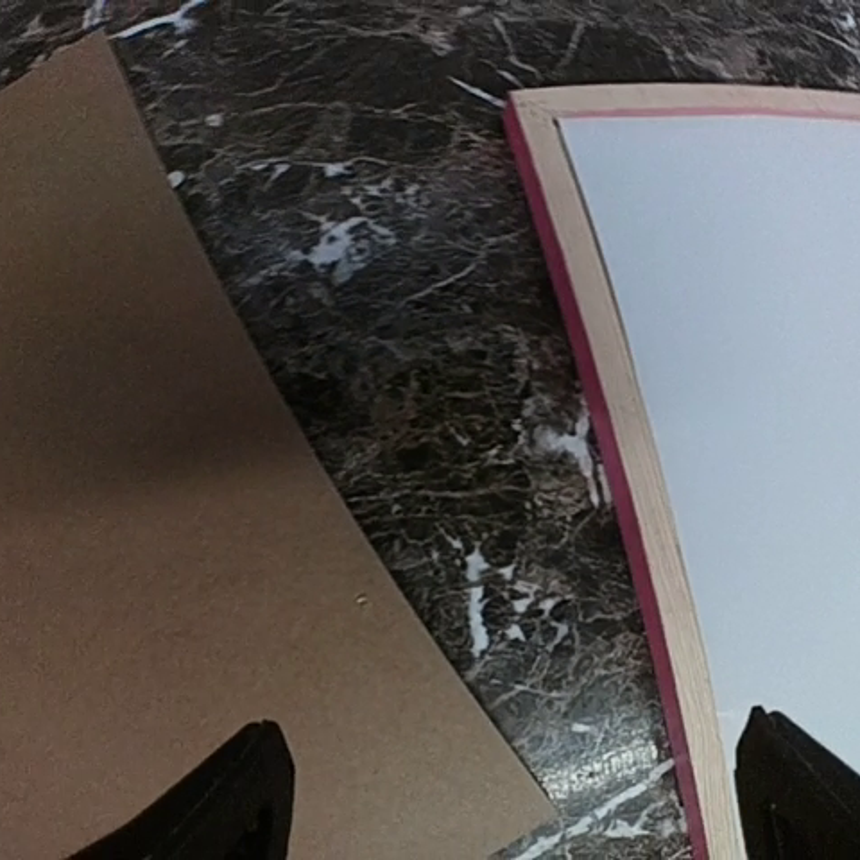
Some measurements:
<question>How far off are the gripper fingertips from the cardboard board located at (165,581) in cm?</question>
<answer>16.2</answer>
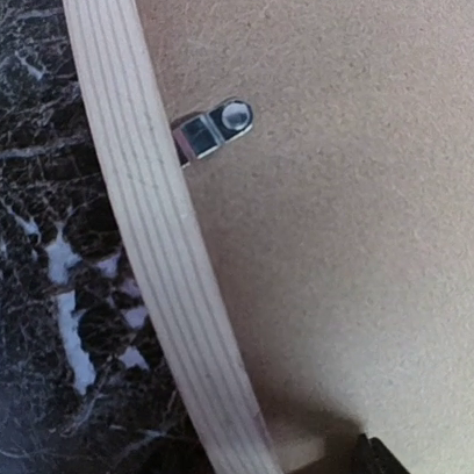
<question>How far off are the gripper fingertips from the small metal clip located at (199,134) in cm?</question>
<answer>8.1</answer>
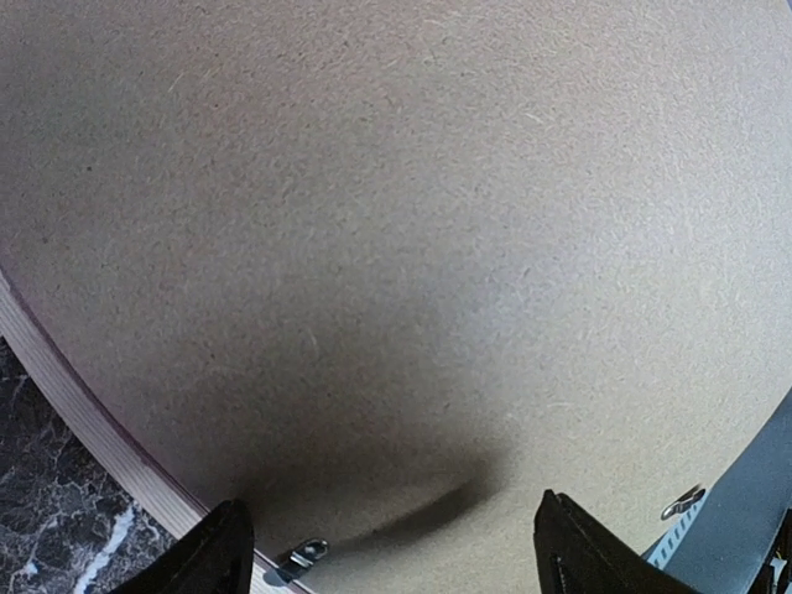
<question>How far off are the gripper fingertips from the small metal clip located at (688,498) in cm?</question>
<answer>12.9</answer>
